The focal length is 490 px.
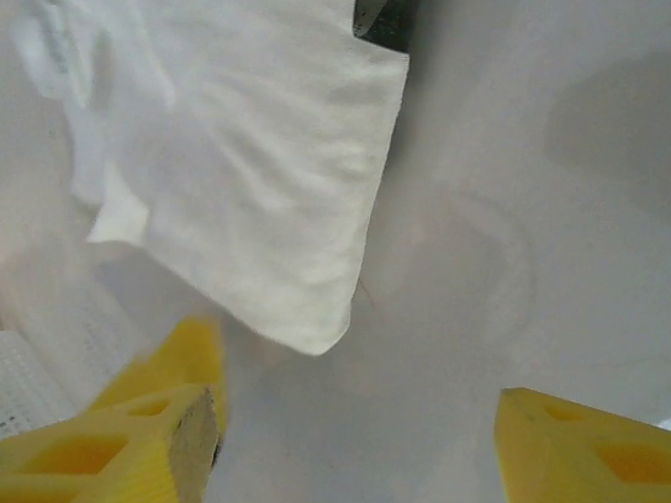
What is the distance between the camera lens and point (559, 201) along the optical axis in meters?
0.130

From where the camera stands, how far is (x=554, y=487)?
0.070 metres

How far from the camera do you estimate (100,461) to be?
76 mm

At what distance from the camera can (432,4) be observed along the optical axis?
12.9 cm

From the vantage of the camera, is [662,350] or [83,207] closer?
[662,350]

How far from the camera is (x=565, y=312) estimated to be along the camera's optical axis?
14.3cm

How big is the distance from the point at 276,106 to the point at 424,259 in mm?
74

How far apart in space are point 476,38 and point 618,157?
0.155ft

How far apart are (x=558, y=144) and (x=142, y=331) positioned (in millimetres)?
337

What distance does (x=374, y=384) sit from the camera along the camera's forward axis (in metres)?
0.216

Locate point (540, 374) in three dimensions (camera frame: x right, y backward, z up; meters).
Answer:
(0.067, -0.158, -0.040)

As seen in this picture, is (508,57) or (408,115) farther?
(408,115)

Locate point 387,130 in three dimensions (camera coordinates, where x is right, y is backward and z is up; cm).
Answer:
(1.5, -13.9, 3.5)

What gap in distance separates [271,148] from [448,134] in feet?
0.171

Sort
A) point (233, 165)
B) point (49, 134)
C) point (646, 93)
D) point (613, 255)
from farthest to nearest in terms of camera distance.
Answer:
1. point (49, 134)
2. point (233, 165)
3. point (613, 255)
4. point (646, 93)

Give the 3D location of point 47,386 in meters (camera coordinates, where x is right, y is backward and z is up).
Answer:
(-0.372, -0.637, -0.174)

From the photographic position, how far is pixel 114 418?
7.8 centimetres

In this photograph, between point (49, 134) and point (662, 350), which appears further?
point (49, 134)

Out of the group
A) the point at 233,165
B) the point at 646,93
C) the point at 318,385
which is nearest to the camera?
the point at 646,93

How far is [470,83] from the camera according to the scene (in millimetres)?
131

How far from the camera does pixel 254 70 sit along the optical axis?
126 millimetres

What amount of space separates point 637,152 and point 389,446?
0.561 feet

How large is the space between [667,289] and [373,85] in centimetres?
9.3
